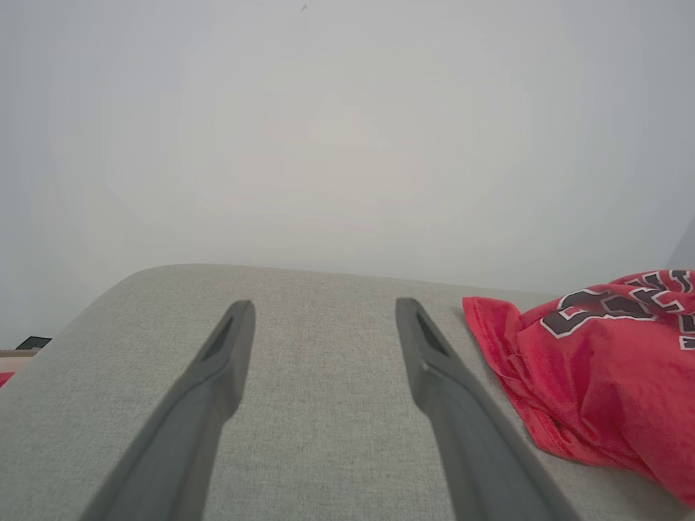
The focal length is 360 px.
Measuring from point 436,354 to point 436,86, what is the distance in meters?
0.557

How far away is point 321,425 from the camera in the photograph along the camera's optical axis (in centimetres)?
26.9

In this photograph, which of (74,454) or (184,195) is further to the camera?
(184,195)

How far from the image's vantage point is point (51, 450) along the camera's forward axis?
9.26 inches

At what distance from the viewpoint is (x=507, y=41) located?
1.701 ft

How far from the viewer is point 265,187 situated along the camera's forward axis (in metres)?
0.602

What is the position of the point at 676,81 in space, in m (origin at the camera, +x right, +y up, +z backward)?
(0.523, 0.285, -0.556)

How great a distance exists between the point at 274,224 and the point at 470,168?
35.3 cm

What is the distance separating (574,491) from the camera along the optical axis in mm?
243

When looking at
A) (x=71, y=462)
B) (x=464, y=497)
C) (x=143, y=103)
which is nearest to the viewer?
(x=464, y=497)

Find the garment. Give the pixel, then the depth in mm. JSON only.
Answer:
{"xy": [628, 368], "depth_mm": 238}

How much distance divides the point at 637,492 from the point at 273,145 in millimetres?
570

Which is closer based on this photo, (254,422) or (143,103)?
(254,422)

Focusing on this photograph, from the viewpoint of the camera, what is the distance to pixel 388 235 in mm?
663

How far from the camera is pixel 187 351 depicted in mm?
326

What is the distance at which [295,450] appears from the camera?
25.1 cm

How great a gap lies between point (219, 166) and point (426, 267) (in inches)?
16.54

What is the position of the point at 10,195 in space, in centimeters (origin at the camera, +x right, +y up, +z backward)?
(-59.2, 11.3, -57.8)
